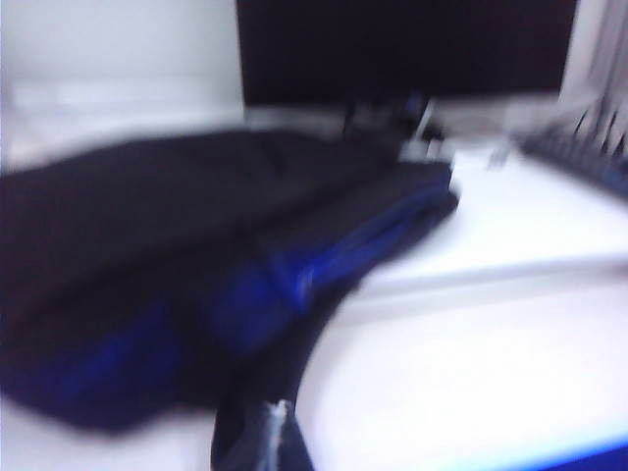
the spot at (568, 430) z-depth: 32.7 cm
depth of the spot at (475, 226): 50.8 cm
proximity winner the spot at (565, 171) vs the spot at (167, 348): the spot at (167, 348)
lens-to-spot at (233, 92) distance: 75.8 cm
the spot at (77, 334) depth estimate: 26.6 cm
straight-line distance the spot at (77, 334) to the spot at (568, 430): 34.2 cm
